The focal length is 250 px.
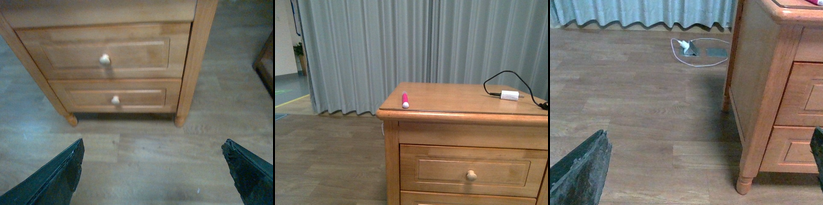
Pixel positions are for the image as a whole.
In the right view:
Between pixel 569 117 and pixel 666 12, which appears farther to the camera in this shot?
pixel 666 12

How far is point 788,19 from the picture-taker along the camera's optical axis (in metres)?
0.367

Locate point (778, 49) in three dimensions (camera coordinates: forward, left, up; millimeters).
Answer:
(410, -154, 90)

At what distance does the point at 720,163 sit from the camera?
783 millimetres

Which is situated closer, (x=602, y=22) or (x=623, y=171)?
(x=623, y=171)

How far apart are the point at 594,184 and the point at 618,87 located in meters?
1.040

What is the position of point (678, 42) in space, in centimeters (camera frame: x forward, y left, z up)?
(151.1, 4.6, 37.3)

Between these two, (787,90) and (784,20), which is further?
(787,90)

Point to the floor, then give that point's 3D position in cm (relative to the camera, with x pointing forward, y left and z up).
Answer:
(610, 94), at (105.4, 32.9, 3.6)

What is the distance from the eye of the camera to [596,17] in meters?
1.589

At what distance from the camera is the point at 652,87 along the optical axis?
1107 mm

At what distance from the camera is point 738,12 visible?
2.346 feet

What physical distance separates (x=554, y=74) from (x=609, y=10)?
648 millimetres

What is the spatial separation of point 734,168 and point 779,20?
1.686 ft

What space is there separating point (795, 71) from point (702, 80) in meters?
0.747

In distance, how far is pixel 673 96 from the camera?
105.9 centimetres

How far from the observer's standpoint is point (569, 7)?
1565 millimetres

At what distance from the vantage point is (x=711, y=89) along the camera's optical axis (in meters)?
1.116
